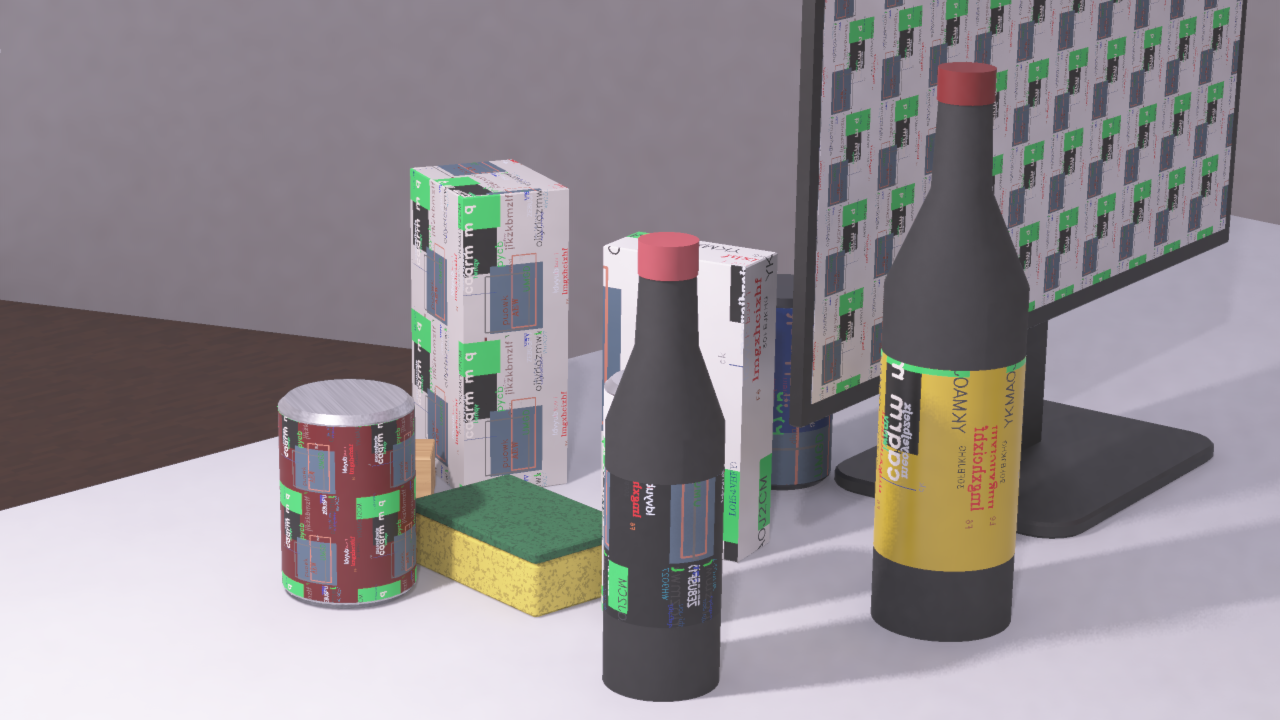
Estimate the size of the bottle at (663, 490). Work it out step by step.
Real span ≈ 23.6 cm
Endpoints: (659, 701), (669, 232)
Apparent span = √((669 − 659)² + (701 − 232)²) = 469 px
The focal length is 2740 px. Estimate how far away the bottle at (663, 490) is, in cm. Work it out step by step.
Depth = focal length × real span ÷ apparent span = 2740 × 23.6 ÷ 469 = 137.9 cm
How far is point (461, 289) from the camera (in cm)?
162.5
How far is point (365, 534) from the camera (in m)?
1.472
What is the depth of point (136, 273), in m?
4.975
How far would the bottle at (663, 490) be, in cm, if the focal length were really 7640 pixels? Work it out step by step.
Depth = focal length × real span ÷ apparent span = 7640 × 23.6 ÷ 469 = 384.4 cm
